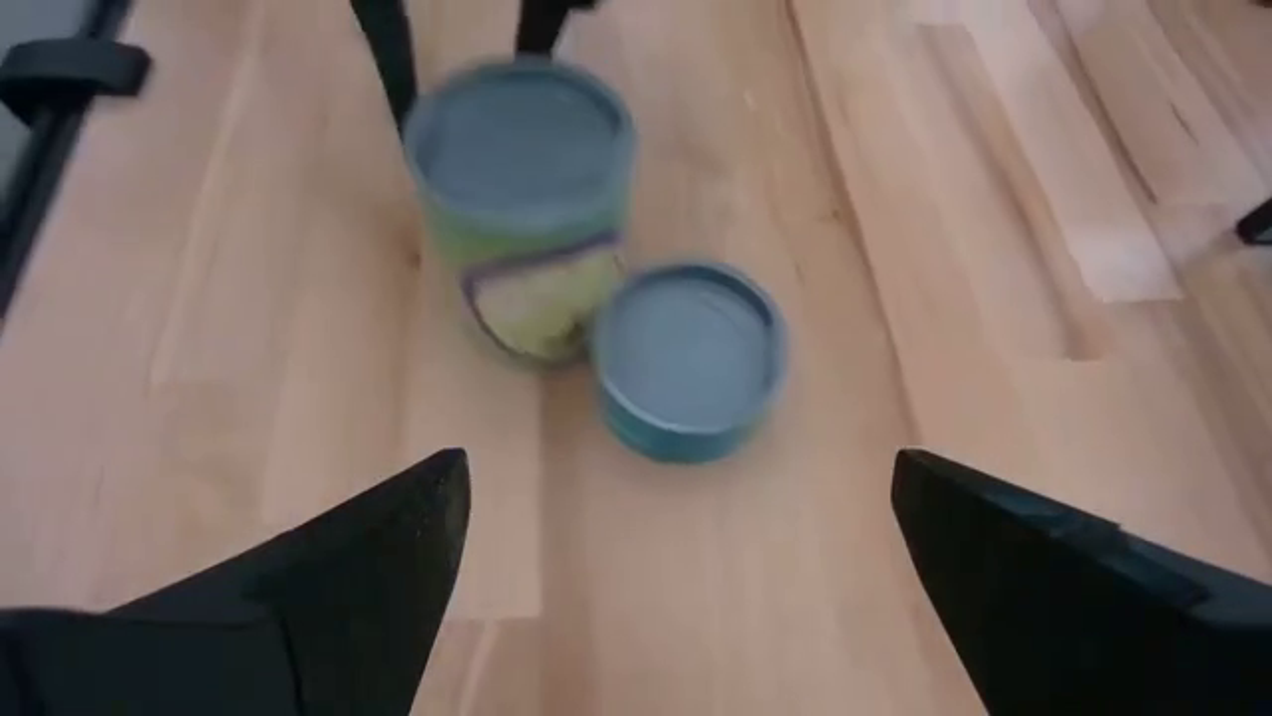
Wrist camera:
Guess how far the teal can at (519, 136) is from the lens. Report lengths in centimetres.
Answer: 19.2
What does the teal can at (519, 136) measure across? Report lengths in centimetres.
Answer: 6.6
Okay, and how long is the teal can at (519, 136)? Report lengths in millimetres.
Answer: 100
